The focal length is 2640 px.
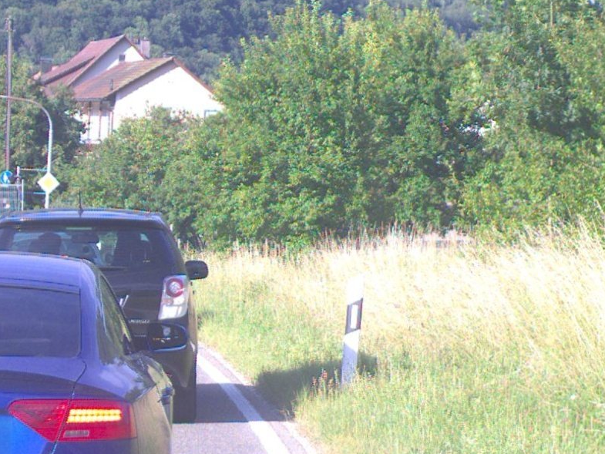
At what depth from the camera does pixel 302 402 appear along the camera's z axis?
21.7 m

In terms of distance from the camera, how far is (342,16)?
63567 millimetres

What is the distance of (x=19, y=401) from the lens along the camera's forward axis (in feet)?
29.3

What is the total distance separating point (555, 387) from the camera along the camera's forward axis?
61.2 feet

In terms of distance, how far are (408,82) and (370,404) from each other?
43.8 metres

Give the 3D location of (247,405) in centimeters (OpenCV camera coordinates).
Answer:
(-46, 146, 2173)

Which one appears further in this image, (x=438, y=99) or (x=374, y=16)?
(x=438, y=99)

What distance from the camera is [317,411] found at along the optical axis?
20.4 meters

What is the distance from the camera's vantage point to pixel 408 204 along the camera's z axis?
6426 cm

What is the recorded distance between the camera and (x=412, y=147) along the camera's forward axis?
74.9 m

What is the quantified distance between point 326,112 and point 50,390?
5299 centimetres

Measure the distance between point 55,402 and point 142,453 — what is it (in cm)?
35

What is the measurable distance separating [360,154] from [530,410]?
45391mm

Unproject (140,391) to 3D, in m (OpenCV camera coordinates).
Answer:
(-0.57, 0.57, 9.27)

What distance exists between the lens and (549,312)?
23719 millimetres

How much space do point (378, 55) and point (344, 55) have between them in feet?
4.67

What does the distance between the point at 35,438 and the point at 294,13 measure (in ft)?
181

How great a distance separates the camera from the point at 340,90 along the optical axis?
62.9 metres

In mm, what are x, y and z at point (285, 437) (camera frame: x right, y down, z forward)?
(-116, 1467, 18493)
